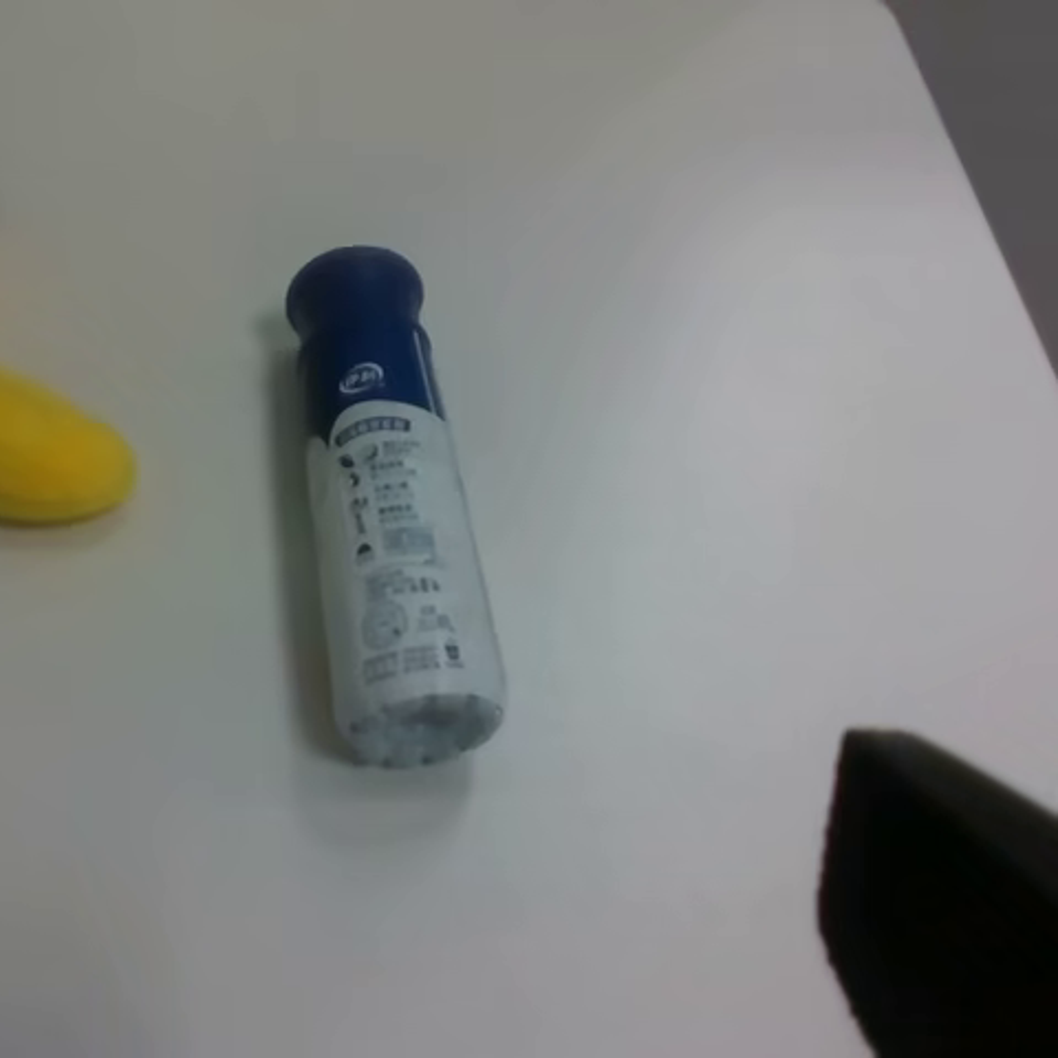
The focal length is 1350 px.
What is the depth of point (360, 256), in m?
0.435
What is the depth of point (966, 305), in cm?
52.0
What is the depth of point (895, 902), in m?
0.108
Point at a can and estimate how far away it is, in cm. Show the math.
Pixel: (391, 521)
Edges: (314, 514), (465, 496)
Size in pixels = sqrt((465 - 314)^2 + (514 - 496)^2) = 152 px
Physical size: about 4.5 cm
Depth = focal length * physical size / size in pixels = 1350 * 4.5 / 152 = 40.0 cm
